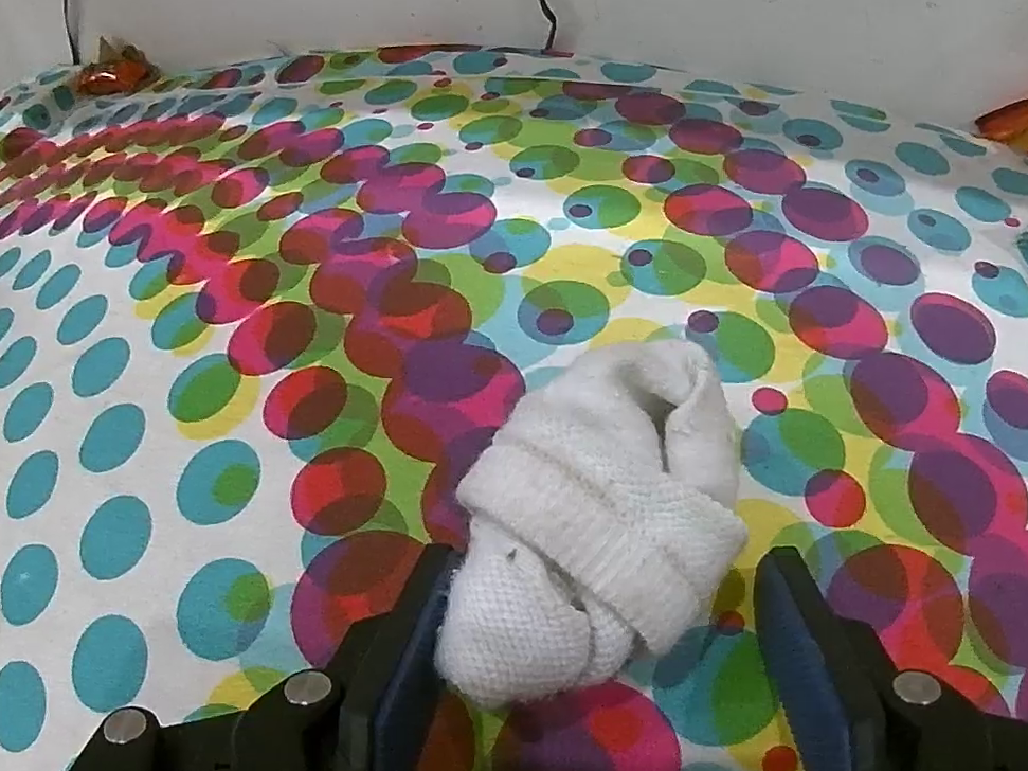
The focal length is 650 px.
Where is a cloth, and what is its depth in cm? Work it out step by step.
Pixel: (607, 535)
Edges: (469, 534), (732, 509)
Apparent size = √((732 - 469)² + (534 - 509)²) = 264 px
Real size ≈ 4.3 cm
Distance = focal length · real size / apparent size = 650 · 4.3 / 264 = 10.6 cm
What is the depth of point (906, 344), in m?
0.171
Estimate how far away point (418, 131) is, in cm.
24.2
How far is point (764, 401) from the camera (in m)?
0.158
